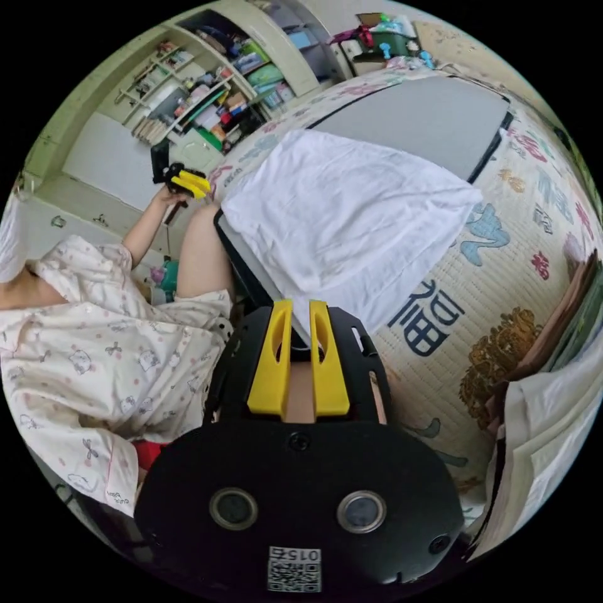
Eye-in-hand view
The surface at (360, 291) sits 0.270 m from the camera.
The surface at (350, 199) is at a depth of 0.297 m.
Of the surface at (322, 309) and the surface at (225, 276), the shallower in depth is the surface at (322, 309).
